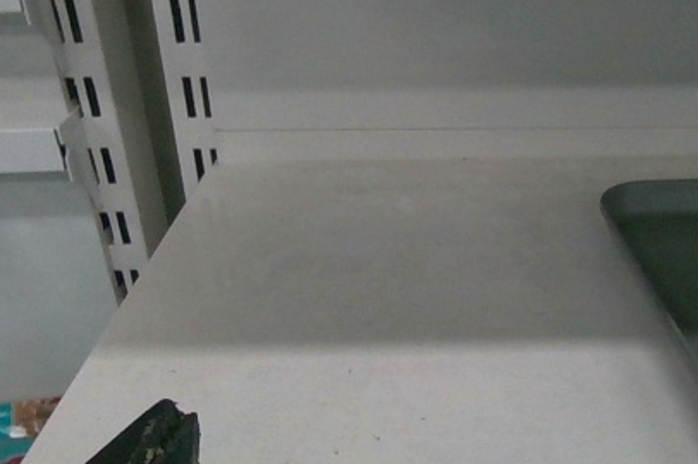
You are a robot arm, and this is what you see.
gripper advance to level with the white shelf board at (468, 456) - 0.10m
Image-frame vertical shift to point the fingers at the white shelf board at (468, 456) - down
